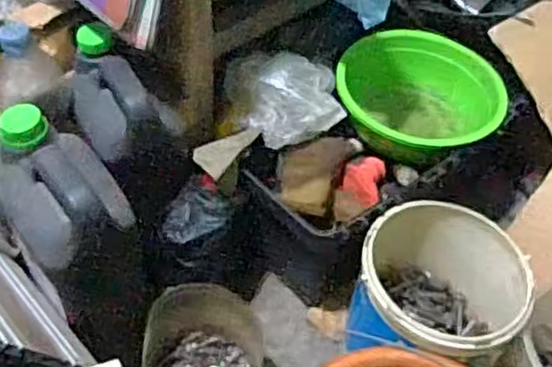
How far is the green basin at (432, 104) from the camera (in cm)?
91.7
